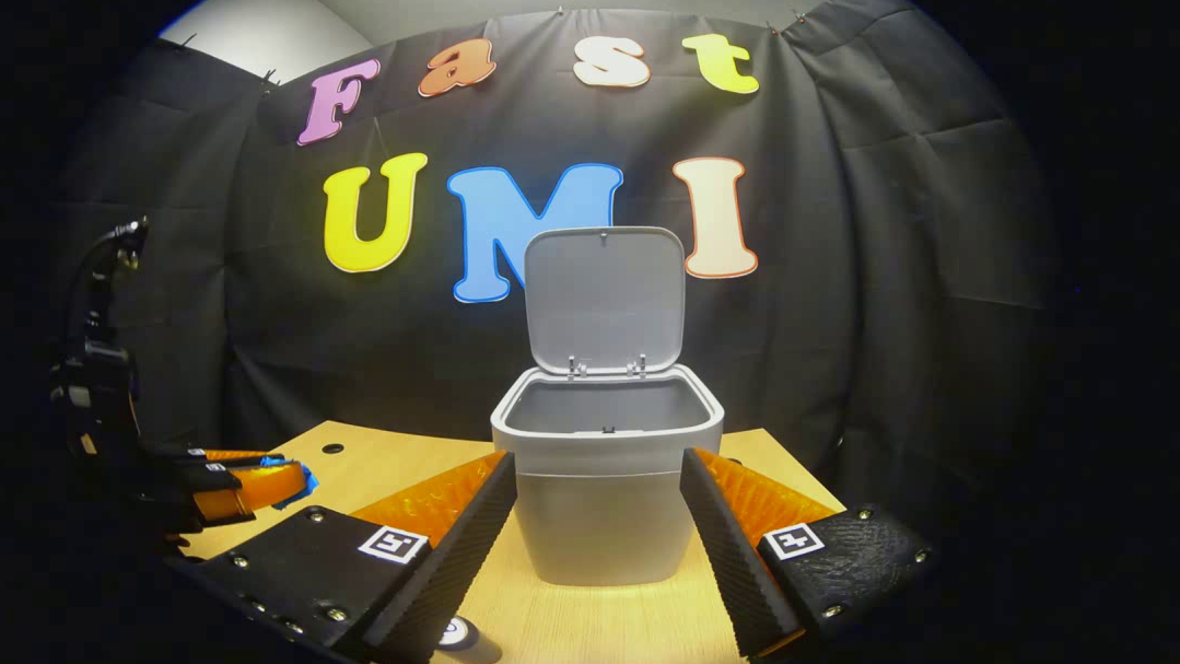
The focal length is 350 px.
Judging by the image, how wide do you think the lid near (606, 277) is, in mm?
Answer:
196 mm.
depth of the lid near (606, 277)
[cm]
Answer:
42.1 cm.
